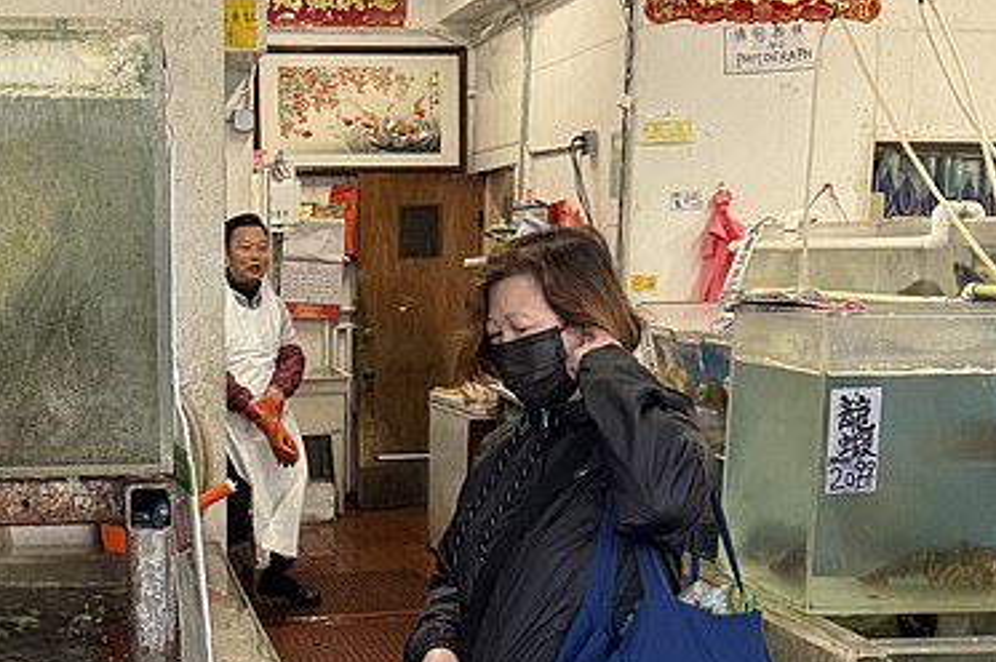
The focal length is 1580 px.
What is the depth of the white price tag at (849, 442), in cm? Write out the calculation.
Edge pixels: (856, 386), (849, 497)
Physical size ≈ 23.7 cm
Apparent size = √((856 - 849)² + (497 - 386)²) = 111 px
Distance = focal length · physical size / apparent size = 1580 · 23.7 / 111 = 337.4 cm
